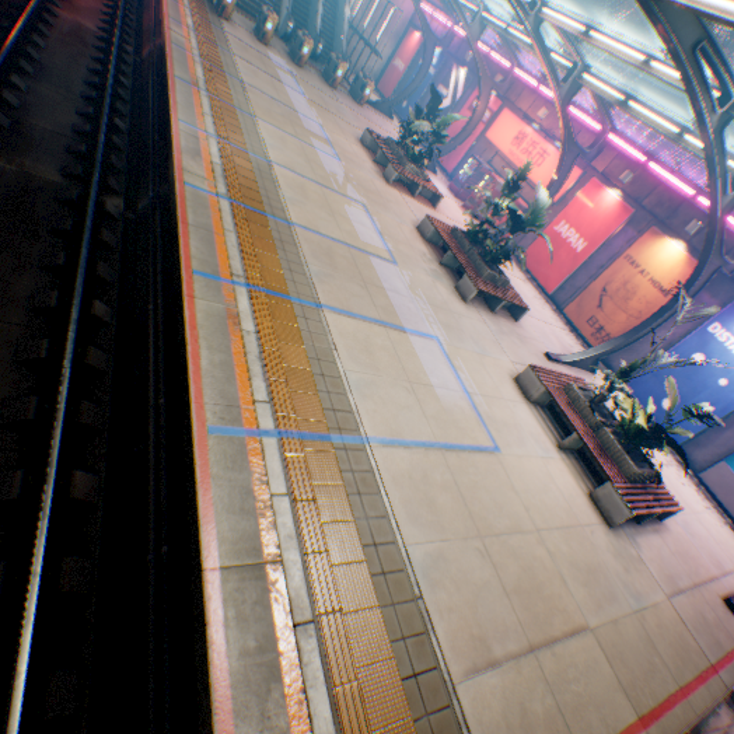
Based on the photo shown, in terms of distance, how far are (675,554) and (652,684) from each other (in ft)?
13.7

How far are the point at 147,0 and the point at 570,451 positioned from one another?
2545 centimetres

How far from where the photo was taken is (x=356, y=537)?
5.54 metres

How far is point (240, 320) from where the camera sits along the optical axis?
705cm

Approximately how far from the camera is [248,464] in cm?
541

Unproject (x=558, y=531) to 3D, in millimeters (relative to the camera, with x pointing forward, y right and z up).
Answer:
(7939, 3389, -2900)

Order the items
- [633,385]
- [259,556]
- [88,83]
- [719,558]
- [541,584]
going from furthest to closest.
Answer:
[633,385], [88,83], [719,558], [541,584], [259,556]

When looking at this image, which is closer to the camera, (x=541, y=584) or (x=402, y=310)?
(x=541, y=584)

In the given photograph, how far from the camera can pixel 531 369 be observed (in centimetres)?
1094

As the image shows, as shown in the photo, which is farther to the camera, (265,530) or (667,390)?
(667,390)

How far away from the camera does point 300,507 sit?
17.6 ft

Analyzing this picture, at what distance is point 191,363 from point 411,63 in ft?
104

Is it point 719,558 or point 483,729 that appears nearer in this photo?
point 483,729

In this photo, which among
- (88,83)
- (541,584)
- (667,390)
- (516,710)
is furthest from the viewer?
(88,83)

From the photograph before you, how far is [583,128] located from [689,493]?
1501cm

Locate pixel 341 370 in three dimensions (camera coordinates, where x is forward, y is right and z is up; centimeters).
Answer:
(762, -43, -5)

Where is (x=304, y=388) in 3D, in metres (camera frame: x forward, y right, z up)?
(6.81, -0.94, -0.32)

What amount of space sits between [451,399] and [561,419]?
3.74 metres

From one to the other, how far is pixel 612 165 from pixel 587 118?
2199 millimetres

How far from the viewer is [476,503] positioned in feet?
23.7

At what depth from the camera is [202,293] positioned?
22.9ft

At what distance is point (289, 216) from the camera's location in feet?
34.5

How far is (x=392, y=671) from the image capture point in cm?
469
